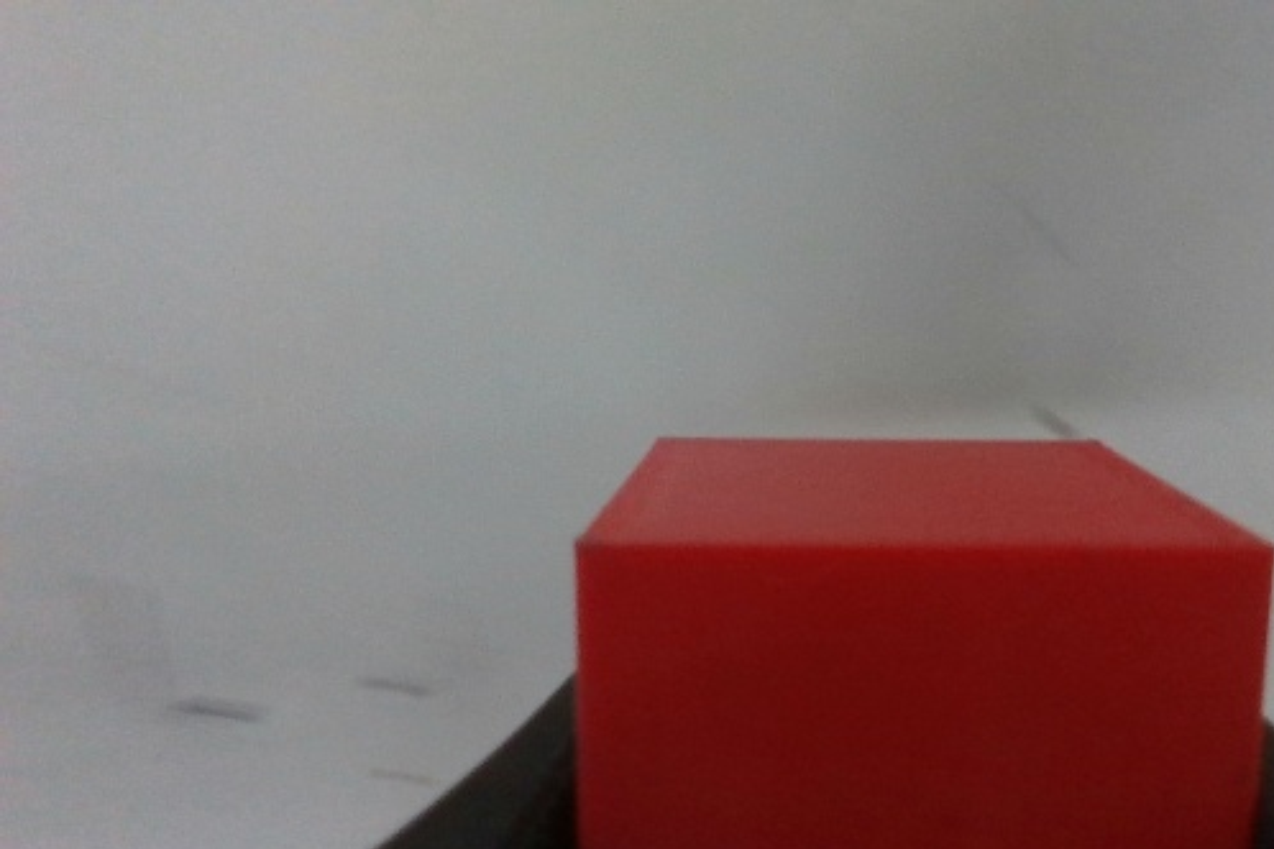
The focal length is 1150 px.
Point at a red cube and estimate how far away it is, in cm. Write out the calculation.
Location: (917, 719)
Edge pixels: (579, 680), (1262, 680)
Size in the image = 1262 − 579 = 683 px
Physical size ≈ 5.4 cm
Depth = focal length × physical size / size in the image = 1150 × 5.4 / 683 = 9.1 cm
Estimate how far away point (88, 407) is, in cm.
16.6
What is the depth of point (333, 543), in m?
0.172
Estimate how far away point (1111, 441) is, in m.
0.178
